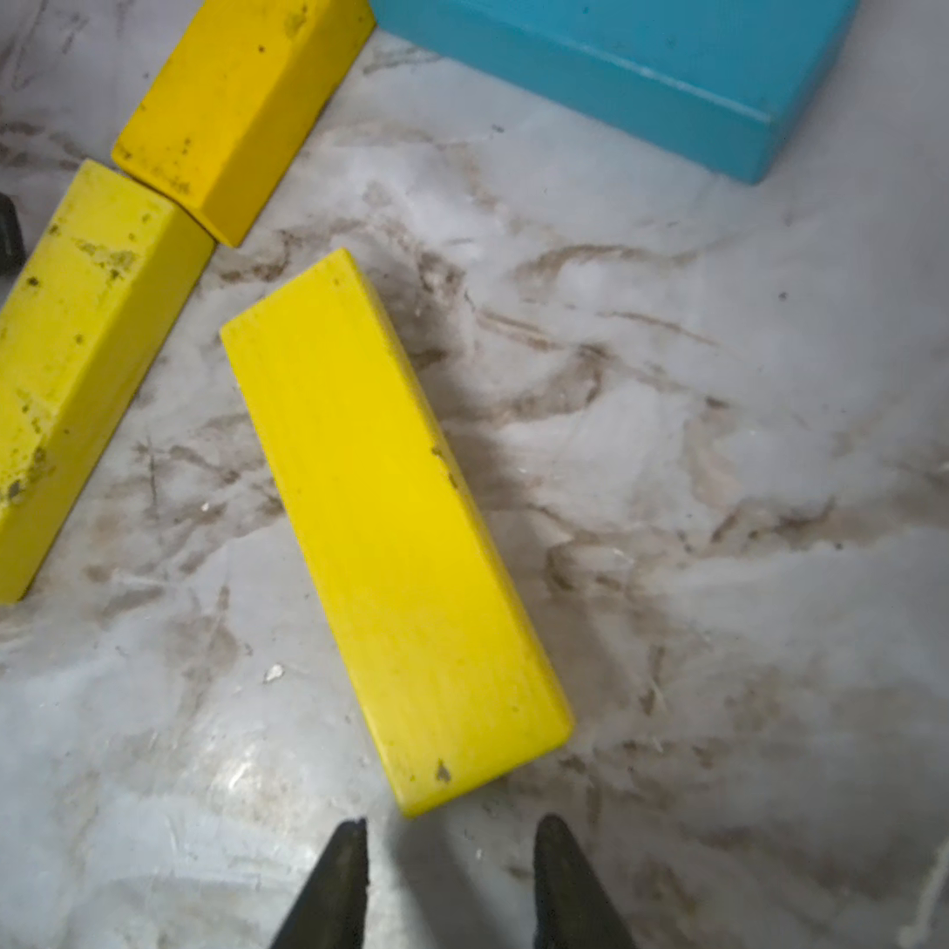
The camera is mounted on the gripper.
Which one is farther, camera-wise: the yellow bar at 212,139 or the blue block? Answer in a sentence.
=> The yellow bar is deeper.
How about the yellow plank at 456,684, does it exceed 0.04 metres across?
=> No
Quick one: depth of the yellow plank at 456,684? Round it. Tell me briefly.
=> Depth: 0.09 metres.
